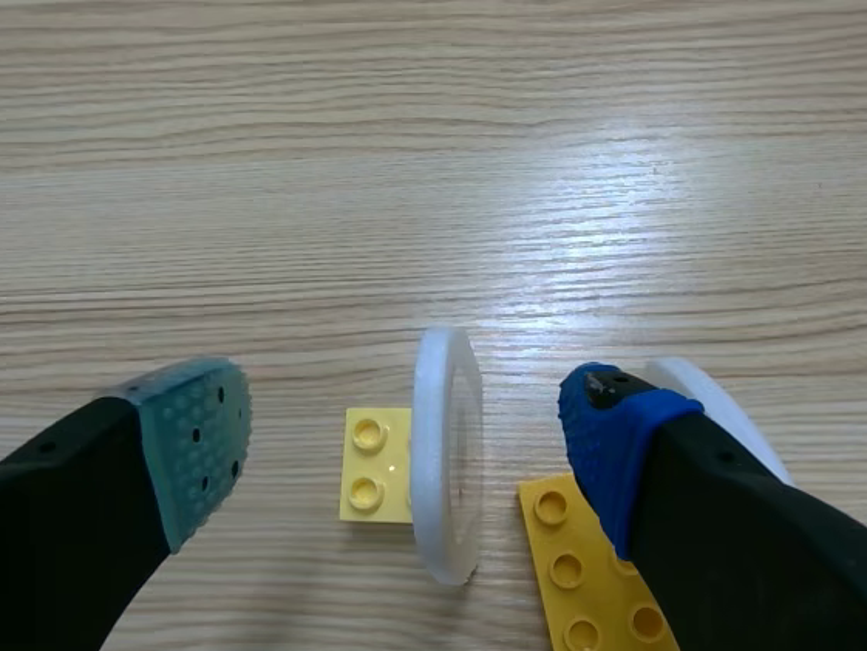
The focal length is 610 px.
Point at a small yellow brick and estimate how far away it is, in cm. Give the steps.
Location: (367, 466)
Edge pixels: (374, 409), (374, 521)
Size in pixels = 521 − 409 = 112 px
True size ≈ 3.2 cm
Depth = focal length × true size ÷ size in pixels = 610 × 3.2 ÷ 112 = 17.4 cm
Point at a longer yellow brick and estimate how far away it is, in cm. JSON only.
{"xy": [606, 627], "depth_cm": 15.9}
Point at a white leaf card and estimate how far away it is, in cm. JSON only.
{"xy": [448, 452], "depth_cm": 12.0}
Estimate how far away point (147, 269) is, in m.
0.216
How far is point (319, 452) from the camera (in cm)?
19.7
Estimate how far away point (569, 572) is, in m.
0.164
